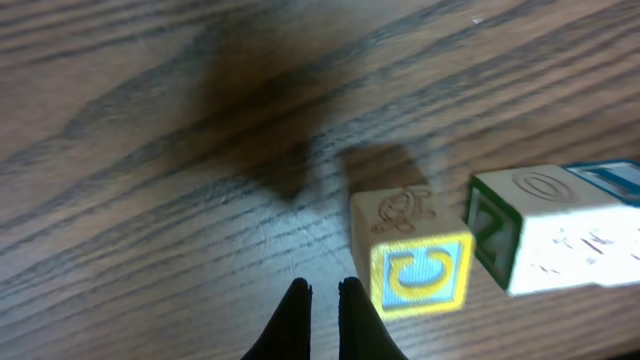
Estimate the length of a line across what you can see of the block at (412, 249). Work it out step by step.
Real span ≈ 4.0 cm
Edge pixels: (405, 188), (421, 313)
Apparent span = √((421 − 405)² + (313 − 188)²) = 126 px
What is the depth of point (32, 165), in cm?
9.8
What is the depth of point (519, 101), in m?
0.106
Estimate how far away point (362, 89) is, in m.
0.099
